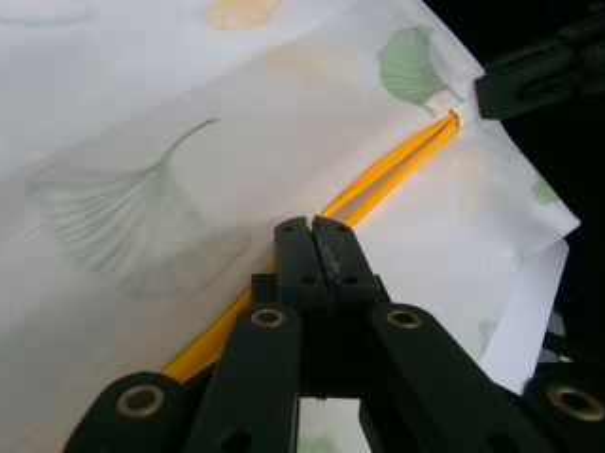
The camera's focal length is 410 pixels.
farther from viewpoint point (6, 344) vs point (386, 112): Point (386, 112)
foreground pick, the zipper at (384, 174) vs point (125, 284): Point (125, 284)
measured distance point (118, 216) to the zipper at (384, 174): 11.6 centimeters
